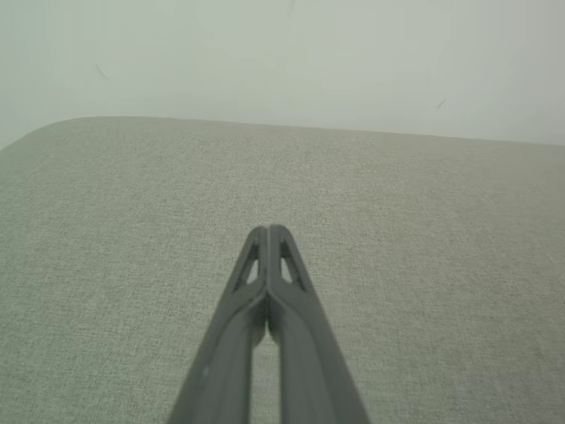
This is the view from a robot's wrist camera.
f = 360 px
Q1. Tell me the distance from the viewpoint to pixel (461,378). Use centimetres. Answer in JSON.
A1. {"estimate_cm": 19.7}

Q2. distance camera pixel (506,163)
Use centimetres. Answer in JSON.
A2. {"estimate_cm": 41.3}

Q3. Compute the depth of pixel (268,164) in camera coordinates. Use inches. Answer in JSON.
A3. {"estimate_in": 14.3}

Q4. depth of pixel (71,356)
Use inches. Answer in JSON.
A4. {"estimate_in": 7.4}

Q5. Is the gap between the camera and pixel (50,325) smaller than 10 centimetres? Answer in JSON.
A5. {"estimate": false}

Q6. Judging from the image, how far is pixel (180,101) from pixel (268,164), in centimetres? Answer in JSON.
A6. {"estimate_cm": 34.5}

